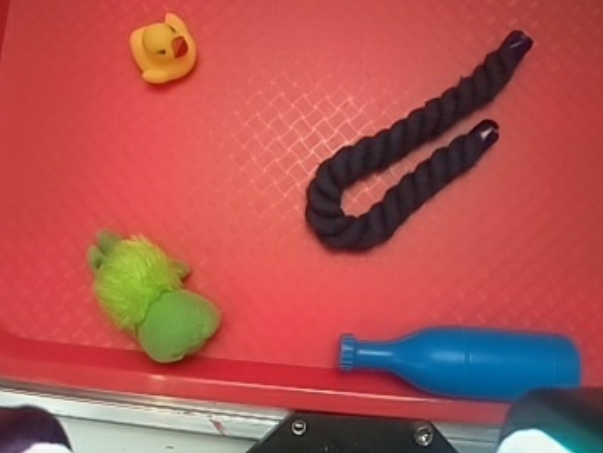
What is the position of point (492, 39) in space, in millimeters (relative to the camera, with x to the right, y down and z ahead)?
(100, -97, 294)

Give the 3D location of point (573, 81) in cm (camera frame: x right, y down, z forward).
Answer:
(14.2, -7.5, 29.3)

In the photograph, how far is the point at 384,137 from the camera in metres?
0.273

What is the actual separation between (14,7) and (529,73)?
0.277 m

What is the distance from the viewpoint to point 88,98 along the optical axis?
286 mm

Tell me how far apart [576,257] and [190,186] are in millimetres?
198

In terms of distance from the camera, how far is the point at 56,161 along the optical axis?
28.1 centimetres

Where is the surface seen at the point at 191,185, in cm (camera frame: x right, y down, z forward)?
(-5.5, -2.1, 28.1)

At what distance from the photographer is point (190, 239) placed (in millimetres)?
278

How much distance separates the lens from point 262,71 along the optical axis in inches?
11.37

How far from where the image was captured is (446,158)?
0.902 ft

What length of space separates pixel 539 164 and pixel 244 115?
0.152m

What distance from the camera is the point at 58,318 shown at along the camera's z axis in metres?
0.272

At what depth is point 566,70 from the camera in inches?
11.55

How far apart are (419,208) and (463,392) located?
90mm

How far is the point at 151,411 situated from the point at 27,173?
13.8 centimetres

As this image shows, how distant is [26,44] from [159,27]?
0.270ft

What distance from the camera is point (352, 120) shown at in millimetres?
287
